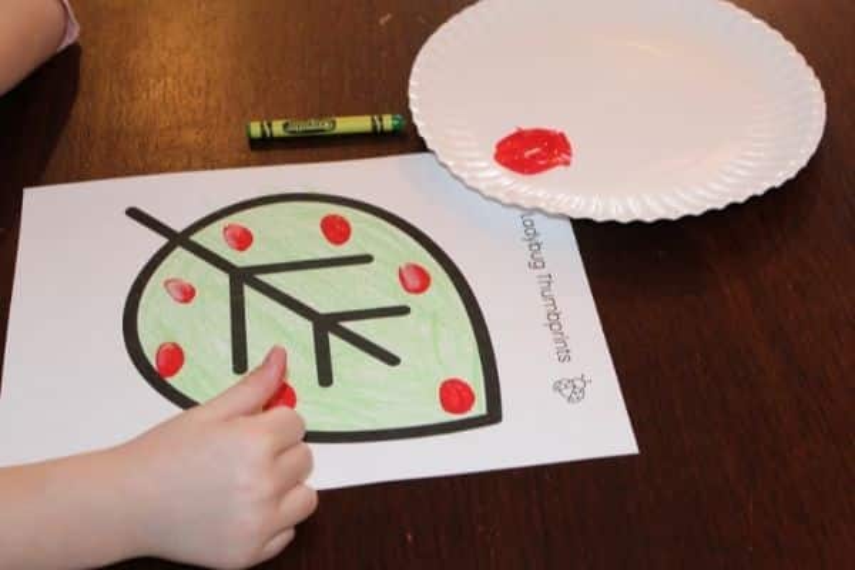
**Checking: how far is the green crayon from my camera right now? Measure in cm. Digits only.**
80.8

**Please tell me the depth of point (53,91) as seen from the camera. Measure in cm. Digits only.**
83.2

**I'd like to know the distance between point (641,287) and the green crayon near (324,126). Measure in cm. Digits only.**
19.9

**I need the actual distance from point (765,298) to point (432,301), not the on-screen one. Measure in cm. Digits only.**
16.7

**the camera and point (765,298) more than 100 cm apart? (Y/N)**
N

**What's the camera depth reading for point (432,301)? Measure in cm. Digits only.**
73.5

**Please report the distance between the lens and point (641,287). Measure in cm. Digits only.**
74.1

